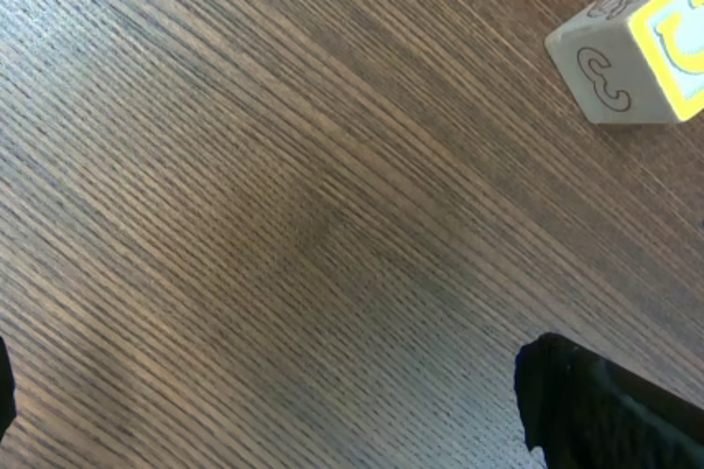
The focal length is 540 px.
1. the numbered cube at (662, 43) relative to the jaws, all three axes please
Measure in cm.
right 9.3, then up 4.4, then forward 5.7
